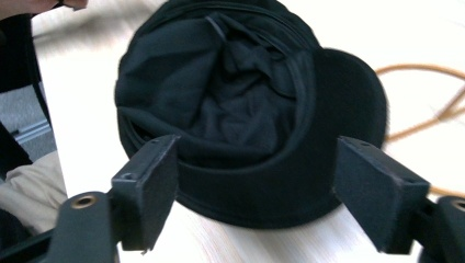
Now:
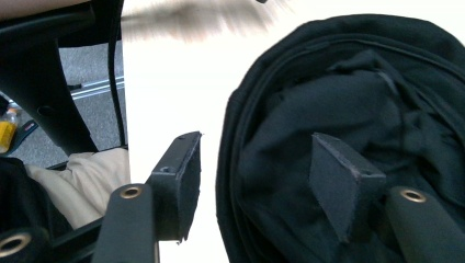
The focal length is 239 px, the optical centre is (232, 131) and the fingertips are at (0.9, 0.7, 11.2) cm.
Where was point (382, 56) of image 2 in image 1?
[226, 15]
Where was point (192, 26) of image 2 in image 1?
[100, 33]
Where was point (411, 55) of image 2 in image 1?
[242, 9]
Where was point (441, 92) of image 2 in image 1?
[269, 31]
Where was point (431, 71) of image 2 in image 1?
[259, 18]
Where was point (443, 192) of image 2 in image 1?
[278, 90]
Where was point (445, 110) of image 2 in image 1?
[276, 42]
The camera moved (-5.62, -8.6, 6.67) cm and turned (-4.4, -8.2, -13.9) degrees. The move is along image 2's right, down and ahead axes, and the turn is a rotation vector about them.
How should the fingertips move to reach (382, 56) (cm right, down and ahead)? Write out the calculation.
In image 1: (226, 15)
Lens distortion: small
Without the rotation = (226, 15) rotated by (4.4, 8.2, 13.9) degrees = (293, -4)
Disparity in x = 293 - 382 = -89 px
Pixels from centre = 293 - 232 = 61 px
Depth = (focal length · move right - pixels from centre · move ahead) / disparity = (239 · (-5.62) - 61 · 6.67) / (-89) = (-1343.18 - 406.87) / (-89) = -1750.05 / (-89) = 19.7 cm
Right of the camera = (x - centre x) · depth / focal length = (382 - 232) · 19.7 / 239 = 12.4 cm
Down from the camera = (y - centre y) · depth / focal length = (56 - 131) · 19.7 / 239 = -6.2 cm
From the fingertips = (right, down, depth) - fingertips = (12.4, -6.2, 19.7) - (0.9, 0.7, 11.2) = (11.5, -6.9, 8.5) cm
Between the fingers? no
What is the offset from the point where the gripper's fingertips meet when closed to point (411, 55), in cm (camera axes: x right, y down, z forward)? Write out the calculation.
In image 1: (242, 9)
Lens distortion: small
Without the rotation = (242, 9) rotated by (4.4, 8.2, 13.9) degrees = (311, -8)
Disparity in x = 311 - 411 = -100 px
Pixels from centre = 311 - 232 = 79 px
Depth = (focal length · move right - pixels from centre · move ahead) / disparity = (239 · (-5.62) - 79 · 6.67) / (-100) = (-1343.18 - 526.93) / (-100) = -1870.11 / (-100) = 18.7 cm
Right of the camera ≈ 14.2 cm
Down from the camera ≈ -6.0 cm
From the fingertips = (right, down, depth) - fingertips = (14.2, -6.0, 18.7) - (0.9, 0.7, 11.2) = (13.3, -6.7, 7.5) cm
Between the fingers? no
